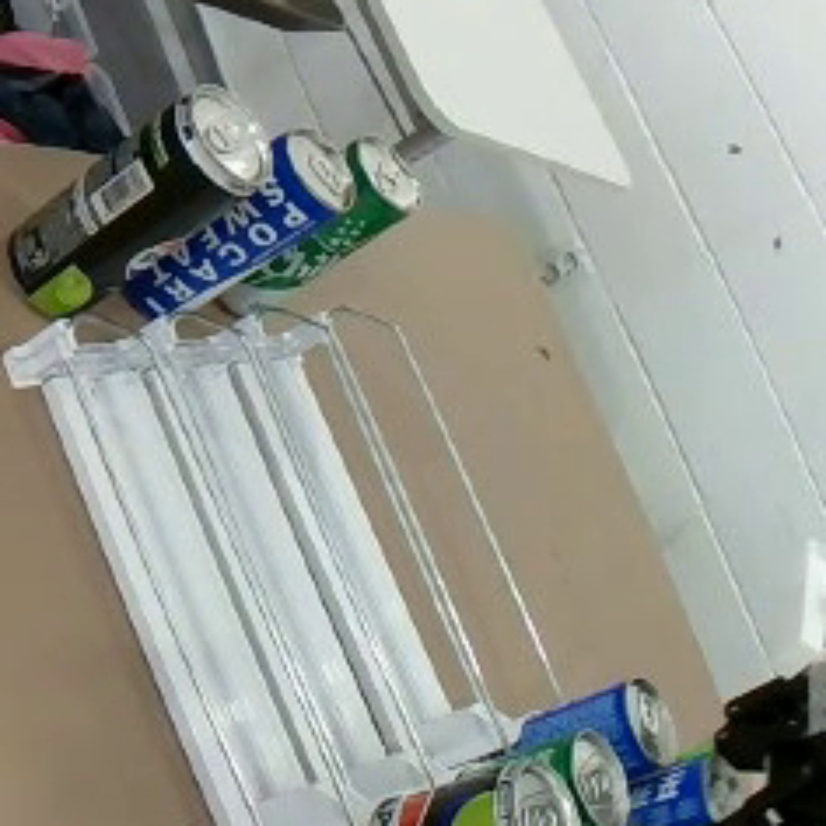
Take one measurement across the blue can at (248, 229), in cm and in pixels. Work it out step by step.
True span ≈ 12.7 cm
Edges: (149, 316), (334, 155)
Span in the image = √((334 - 149)² + (316 - 155)²) = 245 px
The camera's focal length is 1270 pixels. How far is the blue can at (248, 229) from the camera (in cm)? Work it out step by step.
Distance from the camera = focal length · true span / span in the image = 1270 · 12.7 / 245 = 65.8 cm
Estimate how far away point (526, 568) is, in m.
0.923
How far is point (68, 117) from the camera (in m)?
1.822
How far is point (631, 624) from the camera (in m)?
1.042
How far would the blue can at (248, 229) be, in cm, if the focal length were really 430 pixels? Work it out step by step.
Distance from the camera = focal length · true span / span in the image = 430 · 12.7 / 245 = 22.3 cm
